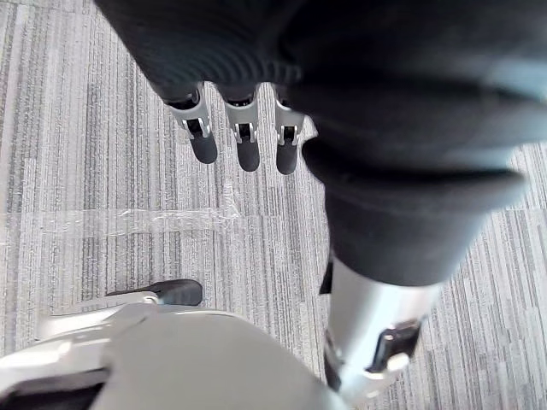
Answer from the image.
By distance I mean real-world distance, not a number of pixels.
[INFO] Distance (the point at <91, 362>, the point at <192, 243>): 44.1 cm
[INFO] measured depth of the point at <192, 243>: 56.7 cm
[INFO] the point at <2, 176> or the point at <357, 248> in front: The point at <357, 248>
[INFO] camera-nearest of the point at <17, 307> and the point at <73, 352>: The point at <73, 352>
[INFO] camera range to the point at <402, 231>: 7.1 cm
